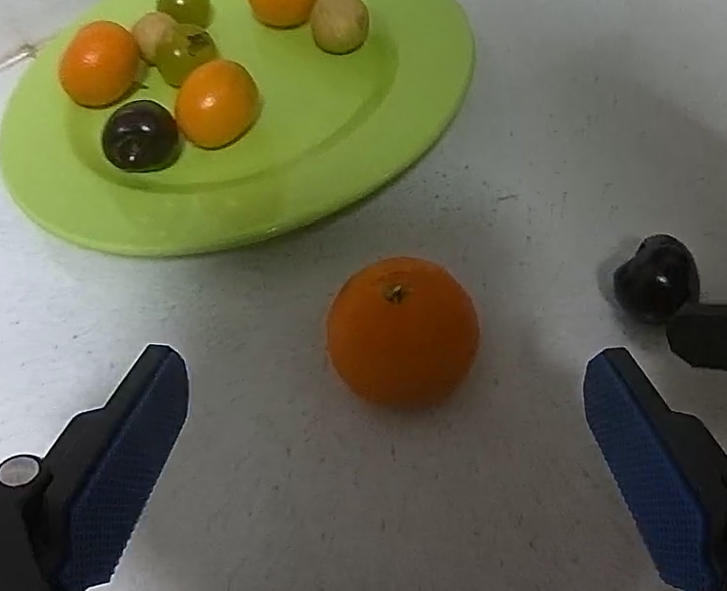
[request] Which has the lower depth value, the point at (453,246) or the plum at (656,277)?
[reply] The plum at (656,277), it seems.
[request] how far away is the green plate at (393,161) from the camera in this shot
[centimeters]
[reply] 19.1 centimeters from the camera.
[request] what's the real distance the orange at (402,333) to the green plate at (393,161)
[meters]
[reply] It comes to 0.072 meters.
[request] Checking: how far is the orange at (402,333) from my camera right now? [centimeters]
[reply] 14.2 centimeters from the camera.
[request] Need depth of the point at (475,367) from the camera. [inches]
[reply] I'd say 6.6 inches.
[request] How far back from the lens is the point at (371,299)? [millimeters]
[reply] 147 millimeters from the camera.
